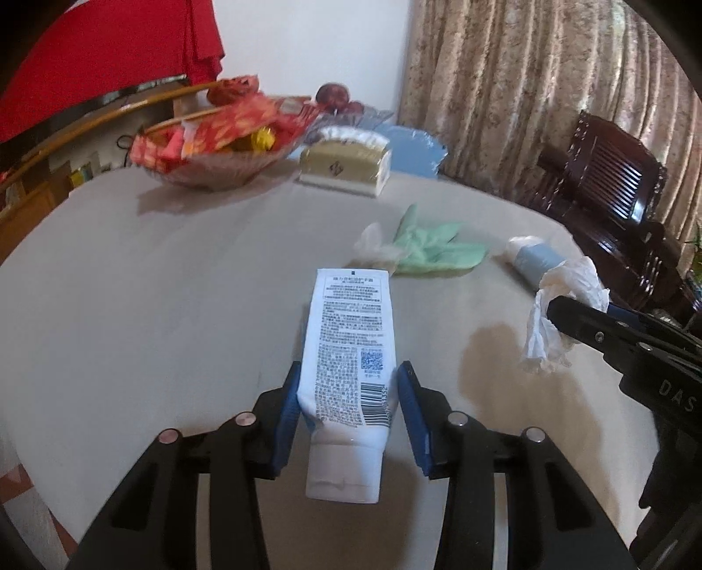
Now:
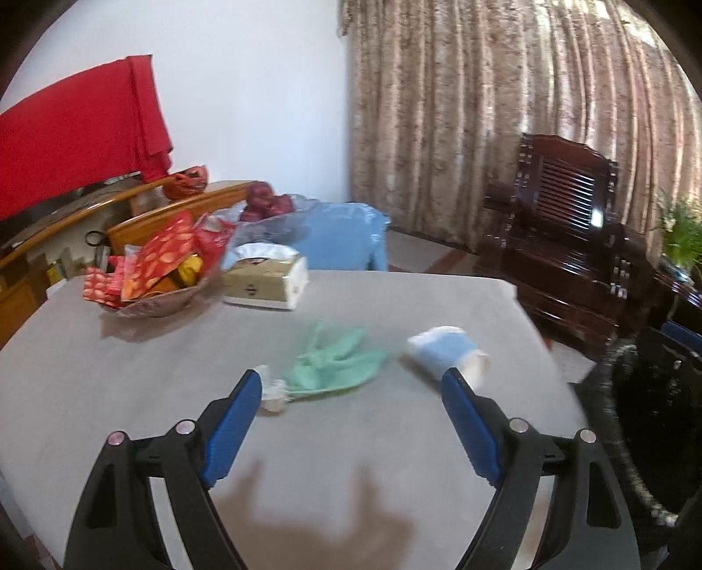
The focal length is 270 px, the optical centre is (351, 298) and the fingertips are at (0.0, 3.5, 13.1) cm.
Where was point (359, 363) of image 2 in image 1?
[465, 249]
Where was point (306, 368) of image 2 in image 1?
[413, 241]
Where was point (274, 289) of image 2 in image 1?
[364, 170]
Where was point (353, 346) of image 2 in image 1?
[451, 235]
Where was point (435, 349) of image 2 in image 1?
[536, 251]
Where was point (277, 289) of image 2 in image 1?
[367, 171]
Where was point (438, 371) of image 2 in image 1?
[539, 272]
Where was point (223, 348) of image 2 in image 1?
[301, 219]
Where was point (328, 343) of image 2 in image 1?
[426, 227]
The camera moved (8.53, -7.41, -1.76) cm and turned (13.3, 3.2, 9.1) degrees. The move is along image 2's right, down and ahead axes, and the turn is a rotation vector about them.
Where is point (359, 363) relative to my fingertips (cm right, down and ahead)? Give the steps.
In image 1: (465, 249)
Lens distortion: too large to triangulate
Estimated depth ≈ 28.1 cm
Right of the camera ≈ 0.9 cm
Down from the camera ≈ 6.9 cm
From the fingertips = (right, down, depth) - fingertips = (0.9, 6.9, 28.1) - (0.0, 3.5, 13.1) = (0.9, 3.4, 15.0) cm
Between the fingers? no
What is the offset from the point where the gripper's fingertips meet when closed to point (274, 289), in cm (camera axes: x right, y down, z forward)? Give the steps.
In image 1: (364, 170)
Lens distortion: small
With the camera's turn undone = (364, 170) rotated by (-13.3, -3.2, -9.1) degrees = (334, 241)
Disparity in x = 334 - 274 = 60 px
Pixels from centre = 334 - 351 = -17 px
Depth = (focal length × move right - pixels from centre × move ahead) / disparity = (270 × 8.53 - (-17) × (-1.76)) / 60 = (2303.1 - 29.92) / 60 = 2273.18 / 60 = 37.9 cm
Right of the camera ≈ -11.0 cm
Down from the camera ≈ -1.4 cm
From the fingertips = (right, down, depth) - fingertips = (-11.0, -1.4, 37.9) - (0.0, 3.5, 13.1) = (-11.0, -4.9, 24.8) cm
Between the fingers? no
